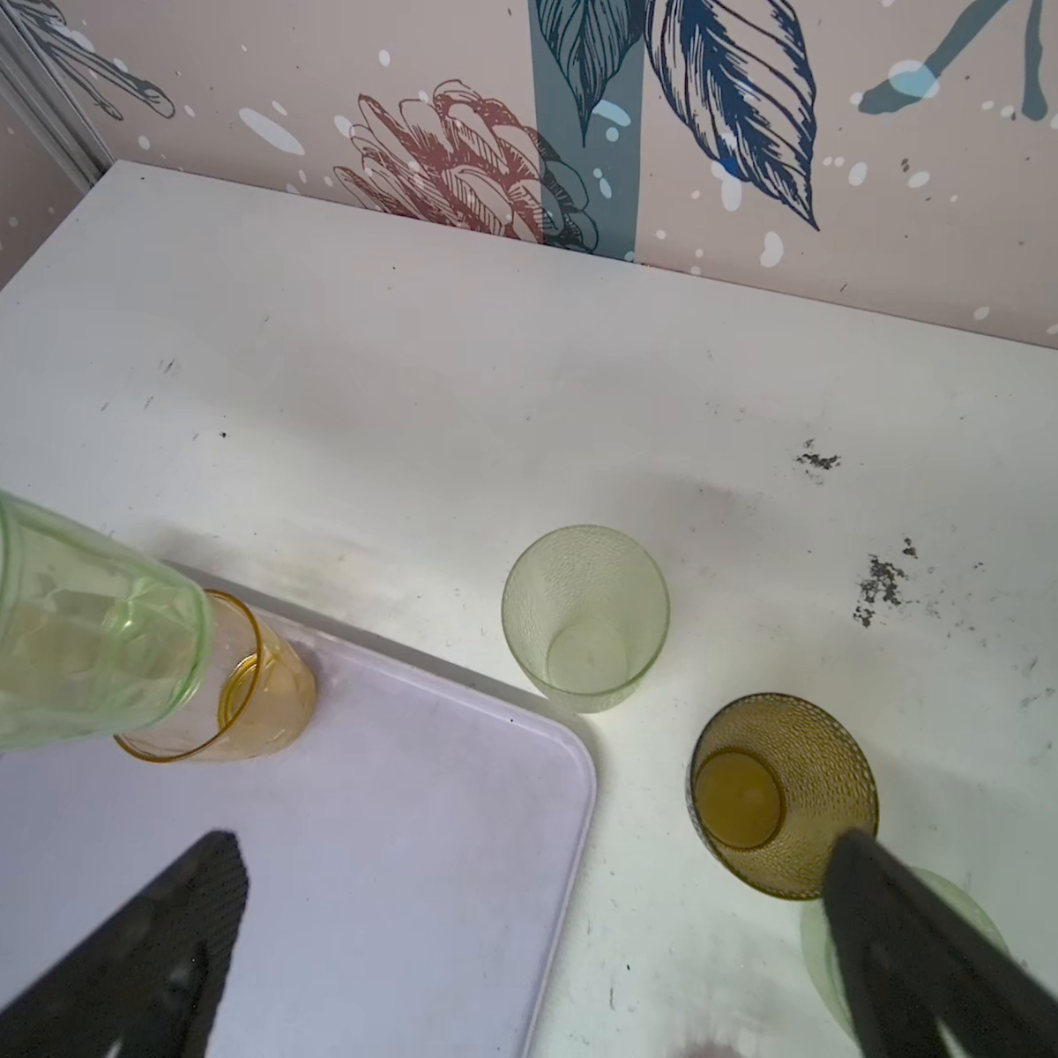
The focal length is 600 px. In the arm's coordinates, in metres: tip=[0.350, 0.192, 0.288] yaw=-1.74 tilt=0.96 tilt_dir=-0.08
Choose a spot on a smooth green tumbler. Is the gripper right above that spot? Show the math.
Smooth green tumbler: at (58, 637)
Going straight down, the gripper lands at: (589, 854)
Error right in the picture ≈ -0.138 m
Error up in the picture ≈ 0.052 m
Picture right, in the arm's axes = (cos(yaw), sin(yaw)) = (cos(-1.74), sin(-1.74)) = (-0.168, -0.986)
Picture up, in the arm's axes = (-sin(yaw), cos(yaw)) = (0.986, -0.168)
Move = error right * picture right + error up * picture up = -0.138 * (-0.168, -0.986) + 0.052 * (0.986, -0.168) = (0.074, 0.127) m
New position = tip + move = (0.350, 0.192) + (0.074, 0.127) = (0.424, 0.319) m
Length of the move = sqrt(0.074^2 + 0.127^2) = 0.147 m
Lined up (within 0.02 m)? 0.147 >= 0.02, so no
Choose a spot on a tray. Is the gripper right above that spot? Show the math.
Tray: at (411, 824)
Going straight down, the gripper lands at: (589, 854)
Error right in the picture ≈ -0.104 m
Error up in the picture ≈ 0.015 m
Picture right, in the arm's axes = (cos(yaw), sin(yaw)) = (cos(-1.74), sin(-1.74)) = (-0.168, -0.986)
Picture up, in the arm's axes = (-sin(yaw), cos(yaw)) = (0.986, -0.168)
Move = error right * picture right + error up * picture up = -0.104 * (-0.168, -0.986) + 0.015 * (0.986, -0.168) = (0.032, 0.100) m
New position = tip + move = (0.350, 0.192) + (0.032, 0.100) = (0.382, 0.292) m
Length of the move = sqrt(0.032^2 + 0.100^2) = 0.105 m
Lined up (within 0.02 m)? 0.105 >= 0.02, so no
